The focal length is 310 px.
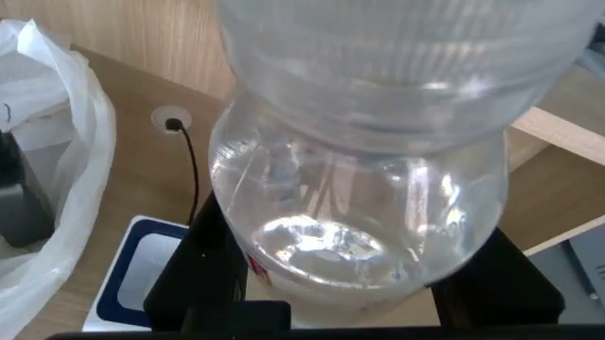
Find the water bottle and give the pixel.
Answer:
[359,189]

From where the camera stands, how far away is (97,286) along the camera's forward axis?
0.972 feet

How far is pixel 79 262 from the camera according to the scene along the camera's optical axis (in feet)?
0.999

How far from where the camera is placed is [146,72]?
448 mm

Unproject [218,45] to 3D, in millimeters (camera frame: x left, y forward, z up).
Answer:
(107, 398, 158)

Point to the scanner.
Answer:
[132,274]

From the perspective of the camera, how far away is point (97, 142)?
280 mm

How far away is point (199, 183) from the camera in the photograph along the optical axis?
389 mm

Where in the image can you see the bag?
[57,142]

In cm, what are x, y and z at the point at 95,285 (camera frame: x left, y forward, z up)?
(20.2, 29.6, -11.9)

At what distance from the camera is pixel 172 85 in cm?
45.5

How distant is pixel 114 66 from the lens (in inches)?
17.46

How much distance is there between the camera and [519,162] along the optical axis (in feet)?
1.567
